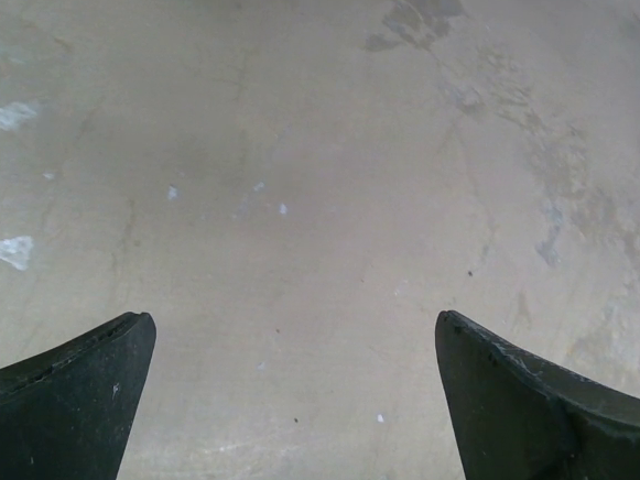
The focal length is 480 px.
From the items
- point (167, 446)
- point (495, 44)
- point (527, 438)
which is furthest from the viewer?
point (495, 44)

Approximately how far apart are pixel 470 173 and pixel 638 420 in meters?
0.349

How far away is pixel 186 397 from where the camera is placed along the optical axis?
0.273 metres

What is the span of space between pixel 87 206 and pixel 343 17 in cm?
22.0

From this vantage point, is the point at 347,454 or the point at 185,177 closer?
the point at 185,177

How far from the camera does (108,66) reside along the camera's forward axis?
26.3 centimetres

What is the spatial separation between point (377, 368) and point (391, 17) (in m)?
0.265

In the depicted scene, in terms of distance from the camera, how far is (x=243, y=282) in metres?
0.295

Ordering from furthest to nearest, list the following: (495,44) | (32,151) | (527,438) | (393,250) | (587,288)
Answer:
(587,288)
(495,44)
(393,250)
(32,151)
(527,438)

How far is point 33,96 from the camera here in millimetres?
244

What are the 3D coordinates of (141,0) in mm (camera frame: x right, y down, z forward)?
(-104, -139, 274)

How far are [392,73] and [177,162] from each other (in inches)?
7.16

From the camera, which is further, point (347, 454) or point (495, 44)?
point (495, 44)

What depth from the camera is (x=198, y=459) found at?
0.901 ft

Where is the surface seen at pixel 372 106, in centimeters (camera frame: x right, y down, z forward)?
(3.9, -9.9, 35.2)

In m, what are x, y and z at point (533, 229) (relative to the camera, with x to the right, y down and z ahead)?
(0.195, -0.010, 0.433)

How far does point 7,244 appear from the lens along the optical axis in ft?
0.770

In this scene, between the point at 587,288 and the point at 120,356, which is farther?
the point at 587,288

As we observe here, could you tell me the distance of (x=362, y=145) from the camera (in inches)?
13.58

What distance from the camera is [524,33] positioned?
44.3cm

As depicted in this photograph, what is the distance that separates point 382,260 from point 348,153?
8.1 cm

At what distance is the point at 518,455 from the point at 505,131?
0.381 meters

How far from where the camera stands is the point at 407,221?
36.1 cm
